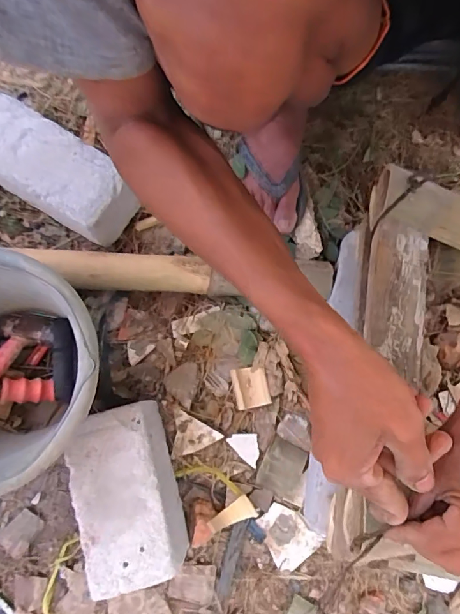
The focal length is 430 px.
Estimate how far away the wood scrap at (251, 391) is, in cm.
60.9
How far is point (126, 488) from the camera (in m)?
0.483
